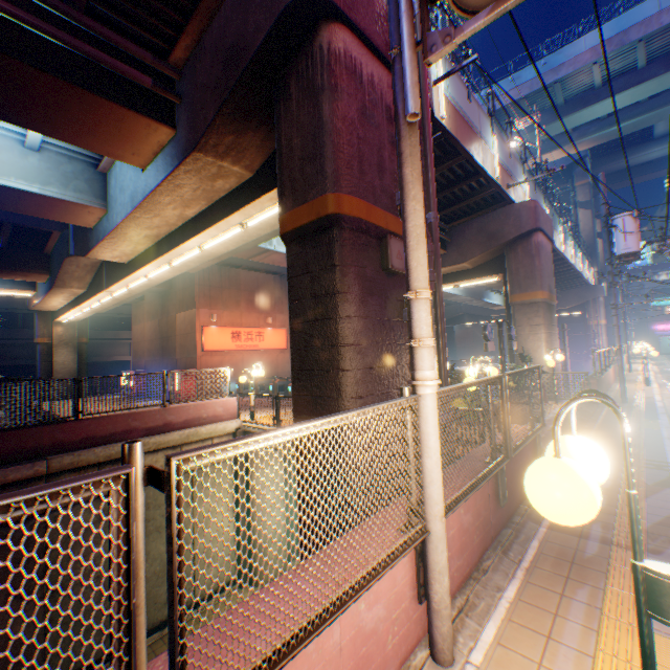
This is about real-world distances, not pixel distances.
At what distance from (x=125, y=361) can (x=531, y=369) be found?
46.9m

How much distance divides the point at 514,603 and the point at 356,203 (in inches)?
212

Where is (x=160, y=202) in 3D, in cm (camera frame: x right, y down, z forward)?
(-471, -358, 905)

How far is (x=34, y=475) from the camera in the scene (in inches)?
348

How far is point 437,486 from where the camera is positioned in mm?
2879

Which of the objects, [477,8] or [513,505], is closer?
[477,8]

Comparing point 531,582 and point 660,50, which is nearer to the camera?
point 531,582

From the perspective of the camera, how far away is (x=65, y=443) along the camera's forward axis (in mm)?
9641

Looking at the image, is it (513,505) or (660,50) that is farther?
(660,50)

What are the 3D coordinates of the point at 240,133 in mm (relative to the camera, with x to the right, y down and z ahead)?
(-1923, -4091, 6801)

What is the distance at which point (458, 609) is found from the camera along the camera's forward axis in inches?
132

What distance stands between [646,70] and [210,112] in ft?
124

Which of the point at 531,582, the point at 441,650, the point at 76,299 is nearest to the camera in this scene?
the point at 441,650

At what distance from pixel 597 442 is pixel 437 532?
860cm

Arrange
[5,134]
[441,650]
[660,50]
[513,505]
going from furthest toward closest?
[660,50] > [5,134] > [513,505] > [441,650]

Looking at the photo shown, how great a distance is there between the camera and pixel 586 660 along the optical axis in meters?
2.81

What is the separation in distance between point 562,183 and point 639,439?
46186mm

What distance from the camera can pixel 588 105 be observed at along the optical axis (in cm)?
2919

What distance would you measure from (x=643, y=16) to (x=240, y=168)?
3552 cm

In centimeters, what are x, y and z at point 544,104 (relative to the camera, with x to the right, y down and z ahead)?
(1929, -2121, 3078)

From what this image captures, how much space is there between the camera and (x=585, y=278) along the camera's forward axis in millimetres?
35750

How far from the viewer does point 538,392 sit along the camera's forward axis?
6.32 meters

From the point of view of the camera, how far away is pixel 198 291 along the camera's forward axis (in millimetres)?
21203
